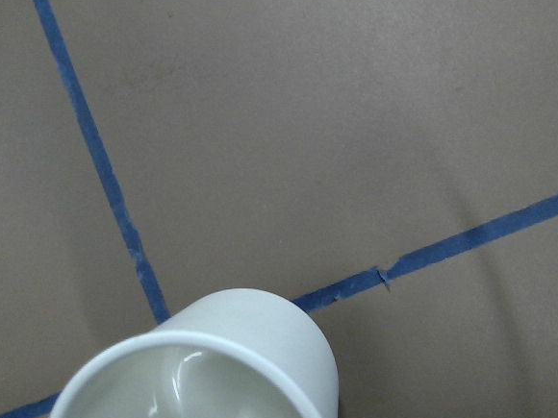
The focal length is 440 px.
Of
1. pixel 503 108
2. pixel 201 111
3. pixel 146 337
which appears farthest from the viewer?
pixel 201 111

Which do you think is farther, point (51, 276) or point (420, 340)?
point (51, 276)

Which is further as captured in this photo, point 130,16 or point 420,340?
point 130,16

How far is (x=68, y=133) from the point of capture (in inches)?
10.86

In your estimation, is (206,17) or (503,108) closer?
(503,108)

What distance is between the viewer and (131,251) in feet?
0.869

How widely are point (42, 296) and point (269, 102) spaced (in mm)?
182

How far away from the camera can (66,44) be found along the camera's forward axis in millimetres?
279

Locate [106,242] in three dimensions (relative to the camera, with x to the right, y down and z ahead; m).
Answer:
(-0.103, 0.020, 0.268)

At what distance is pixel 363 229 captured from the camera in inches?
9.43

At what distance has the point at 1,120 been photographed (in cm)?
28.5

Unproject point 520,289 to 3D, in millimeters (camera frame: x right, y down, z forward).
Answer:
(123, 41, 223)

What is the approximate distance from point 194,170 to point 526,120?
0.592 ft

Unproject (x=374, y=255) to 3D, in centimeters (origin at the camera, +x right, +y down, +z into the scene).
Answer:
(5.1, 2.5, 23.8)

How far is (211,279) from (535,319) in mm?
173

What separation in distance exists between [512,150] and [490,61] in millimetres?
48

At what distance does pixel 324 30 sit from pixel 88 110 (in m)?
0.149

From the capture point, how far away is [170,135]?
263mm

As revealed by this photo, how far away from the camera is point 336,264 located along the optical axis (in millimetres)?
242

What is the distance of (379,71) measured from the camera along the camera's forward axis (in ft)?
0.792

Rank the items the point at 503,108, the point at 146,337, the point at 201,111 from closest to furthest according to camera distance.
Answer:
the point at 146,337 < the point at 503,108 < the point at 201,111

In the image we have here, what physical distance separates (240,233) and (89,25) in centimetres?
15.9

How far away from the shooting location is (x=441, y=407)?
8.98 inches
